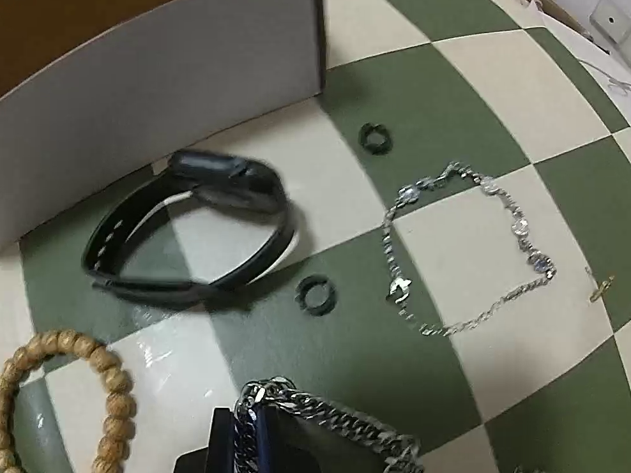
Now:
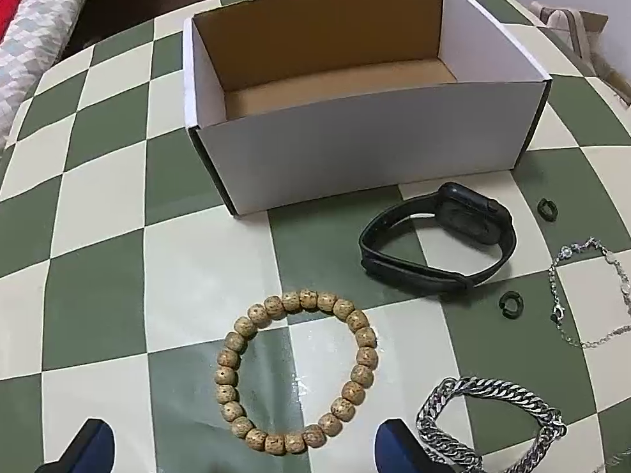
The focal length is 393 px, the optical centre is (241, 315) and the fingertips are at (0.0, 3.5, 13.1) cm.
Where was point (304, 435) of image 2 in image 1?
out of view
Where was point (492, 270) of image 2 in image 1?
[262, 258]
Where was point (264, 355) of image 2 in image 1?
[31, 411]
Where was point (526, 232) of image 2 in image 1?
[336, 179]
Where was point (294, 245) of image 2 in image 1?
[46, 275]
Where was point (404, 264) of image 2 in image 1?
[129, 282]
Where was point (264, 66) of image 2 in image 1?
[21, 62]
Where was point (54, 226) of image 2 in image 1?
out of view
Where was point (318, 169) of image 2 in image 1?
[52, 173]
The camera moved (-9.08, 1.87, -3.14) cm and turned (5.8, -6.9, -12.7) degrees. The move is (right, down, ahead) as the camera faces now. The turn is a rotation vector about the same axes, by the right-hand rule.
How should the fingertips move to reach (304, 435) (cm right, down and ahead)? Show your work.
Match in image 1: out of view, so can't triangulate
Depth ≈ 16.1 cm
Right of the camera ≈ 2.7 cm
Down from the camera ≈ 5.1 cm
From the fingertips = (right, down, depth) - fingertips = (2.7, 5.1, 16.1) - (0.0, 3.5, 13.1) = (2.7, 1.6, 3.0) cm
Between the fingers? no
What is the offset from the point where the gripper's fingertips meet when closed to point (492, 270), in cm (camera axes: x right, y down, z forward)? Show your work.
Match in image 1: (262, 258)
Lens distortion: too large to triangulate
Depth ≈ 14.6 cm
Right of the camera ≈ 11.0 cm
Down from the camera ≈ -2.0 cm
From the fingertips = (right, down, depth) - fingertips = (11.0, -2.0, 14.6) - (0.0, 3.5, 13.1) = (11.0, -5.5, 1.5) cm
Between the fingers? no
